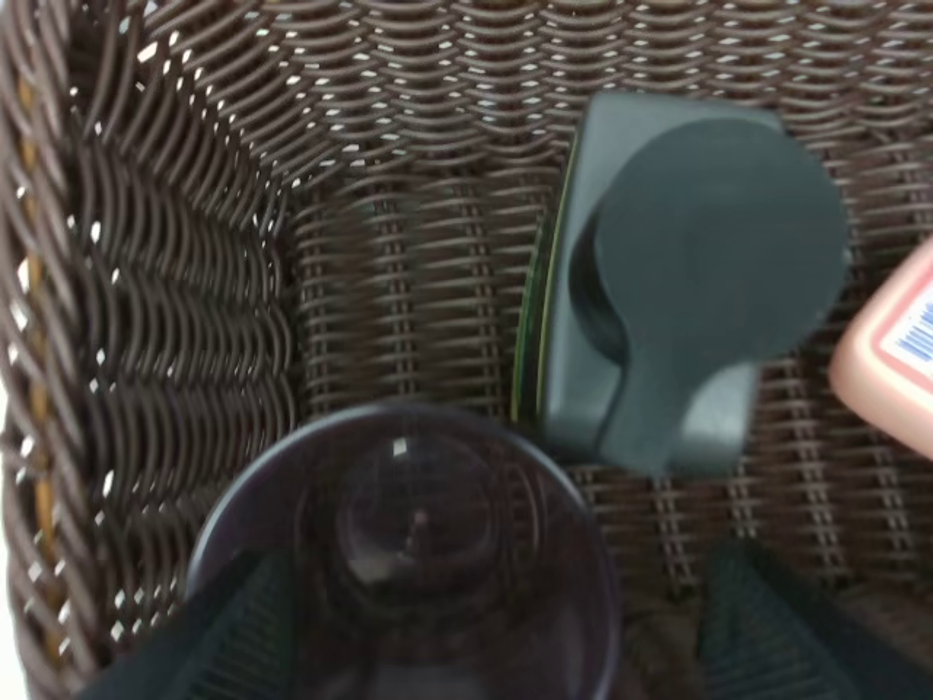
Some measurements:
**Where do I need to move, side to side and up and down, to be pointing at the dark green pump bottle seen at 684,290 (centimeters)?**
right 2.2 cm, up 4.1 cm

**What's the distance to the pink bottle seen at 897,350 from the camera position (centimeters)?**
20.2 cm

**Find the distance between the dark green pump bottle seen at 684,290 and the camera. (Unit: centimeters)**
10.9 cm

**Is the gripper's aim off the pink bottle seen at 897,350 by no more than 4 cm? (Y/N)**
N

